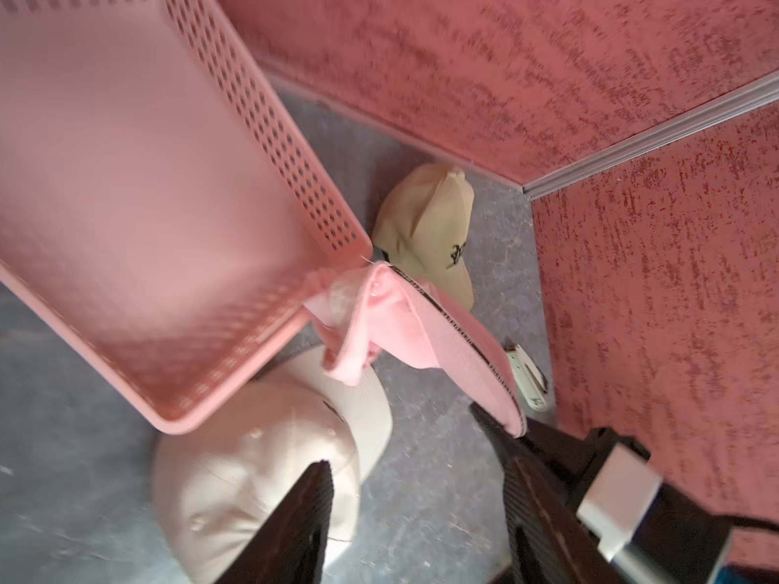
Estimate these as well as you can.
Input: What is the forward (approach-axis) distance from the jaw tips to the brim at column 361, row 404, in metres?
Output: 0.267 metres
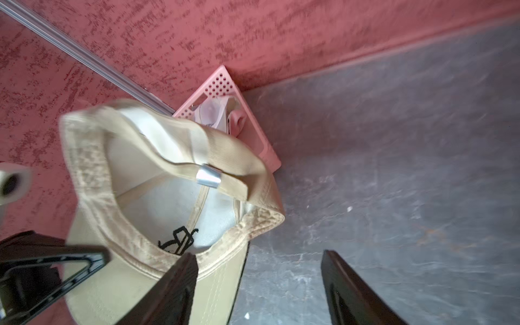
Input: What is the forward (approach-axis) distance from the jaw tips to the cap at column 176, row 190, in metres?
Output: 0.132 metres
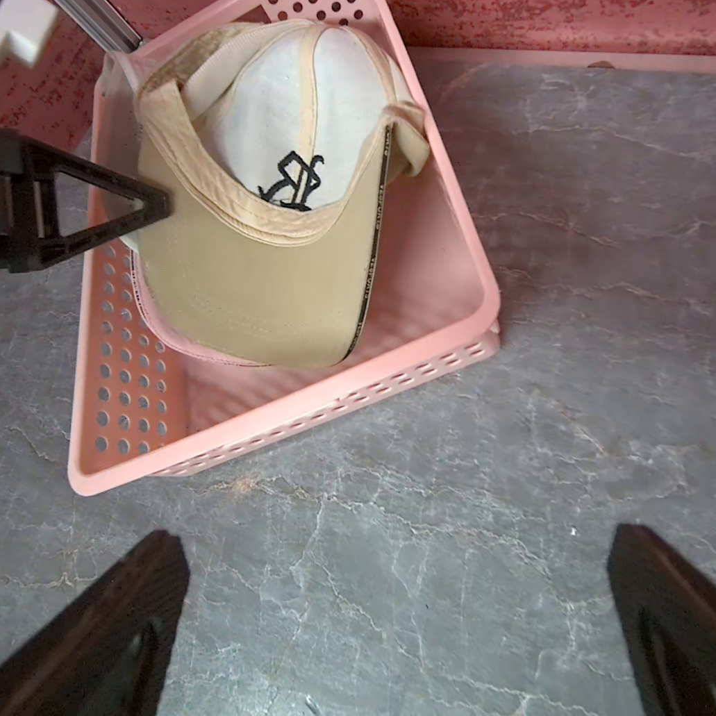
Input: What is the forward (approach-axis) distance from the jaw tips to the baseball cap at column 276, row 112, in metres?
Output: 0.285 metres
